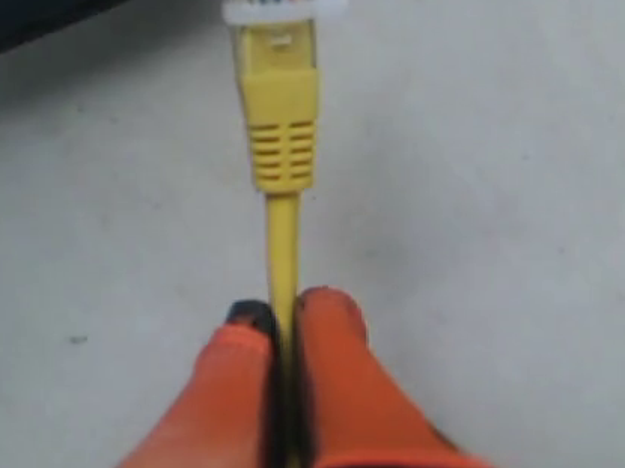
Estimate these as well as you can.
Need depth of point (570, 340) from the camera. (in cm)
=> 18.7 cm.
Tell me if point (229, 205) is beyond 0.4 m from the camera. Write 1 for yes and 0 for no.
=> 0
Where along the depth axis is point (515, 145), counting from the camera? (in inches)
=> 7.0 in.
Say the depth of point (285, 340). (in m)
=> 0.108 m.
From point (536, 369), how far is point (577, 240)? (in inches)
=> 1.3 in.
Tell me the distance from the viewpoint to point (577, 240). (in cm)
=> 18.2 cm.
